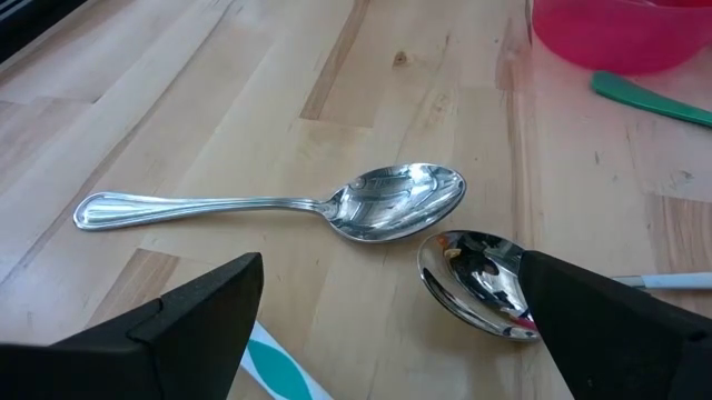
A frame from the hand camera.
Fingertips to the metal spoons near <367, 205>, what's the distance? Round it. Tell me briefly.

Around 5 cm, I'd say.

